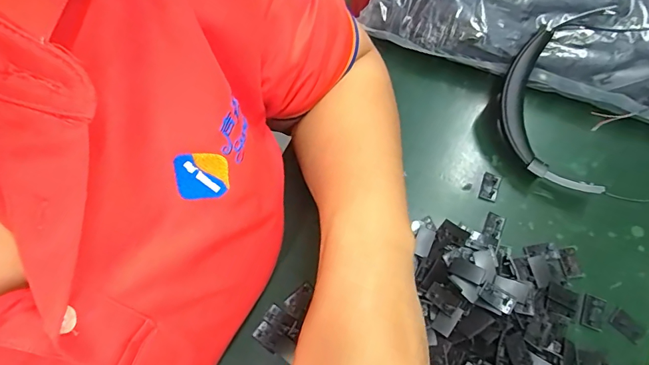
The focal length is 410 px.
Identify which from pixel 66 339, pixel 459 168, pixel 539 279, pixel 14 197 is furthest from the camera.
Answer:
pixel 459 168

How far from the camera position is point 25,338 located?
166 millimetres

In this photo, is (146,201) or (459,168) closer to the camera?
(146,201)

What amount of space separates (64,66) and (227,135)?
70 mm

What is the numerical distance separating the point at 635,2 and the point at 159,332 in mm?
441

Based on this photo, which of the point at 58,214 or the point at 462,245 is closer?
the point at 58,214

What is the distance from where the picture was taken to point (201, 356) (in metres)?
0.226

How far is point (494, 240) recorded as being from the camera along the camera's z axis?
1.146 feet

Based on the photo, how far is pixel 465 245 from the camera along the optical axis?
0.345 m

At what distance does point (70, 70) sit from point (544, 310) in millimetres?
347

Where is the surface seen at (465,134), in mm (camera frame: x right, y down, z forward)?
(137, -46, 397)

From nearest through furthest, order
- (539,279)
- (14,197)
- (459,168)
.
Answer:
(14,197) < (539,279) < (459,168)

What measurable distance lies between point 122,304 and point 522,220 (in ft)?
1.052

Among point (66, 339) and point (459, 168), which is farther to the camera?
point (459, 168)

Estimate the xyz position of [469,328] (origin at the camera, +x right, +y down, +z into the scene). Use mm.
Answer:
(111, 112, 313)

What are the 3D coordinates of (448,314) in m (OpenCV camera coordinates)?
(0.097, 0.103, 0.320)

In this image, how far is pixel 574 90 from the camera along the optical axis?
380 millimetres

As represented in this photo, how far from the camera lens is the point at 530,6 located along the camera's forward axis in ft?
1.184

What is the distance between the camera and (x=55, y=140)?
0.143 metres

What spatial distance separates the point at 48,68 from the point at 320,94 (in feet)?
0.576

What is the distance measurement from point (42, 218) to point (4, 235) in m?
0.025

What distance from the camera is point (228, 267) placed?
22.5 centimetres

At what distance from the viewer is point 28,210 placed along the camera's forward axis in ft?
0.488
